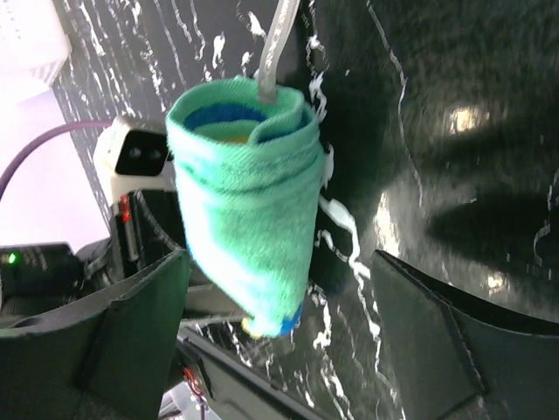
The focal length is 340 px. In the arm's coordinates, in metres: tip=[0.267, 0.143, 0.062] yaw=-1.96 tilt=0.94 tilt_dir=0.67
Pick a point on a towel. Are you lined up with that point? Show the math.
Towel: pixel (249, 157)
Where the gripper would land if lowered straight down: (356, 221)
Gap right in the image: about -0.013 m
Gap up in the image: about 0.043 m
Image right, in the arm's axes = (cos(yaw), sin(yaw)) = (cos(-1.96), sin(-1.96)) = (-0.379, -0.925)
Image up, in the arm's axes = (-sin(yaw), cos(yaw)) = (0.925, -0.379)
Move = gap right * image right + gap up * image up = -0.013 * (-0.379, -0.925) + 0.043 * (0.925, -0.379) = (0.045, -0.004) m
Target = tip + move = (0.267, 0.143) + (0.045, -0.004) = (0.312, 0.139) m
Length of the move = sqrt(0.045^2 + (-0.004)^2) = 0.045 m
Lined up (within 0.02 m)? 0.045 >= 0.02, so no
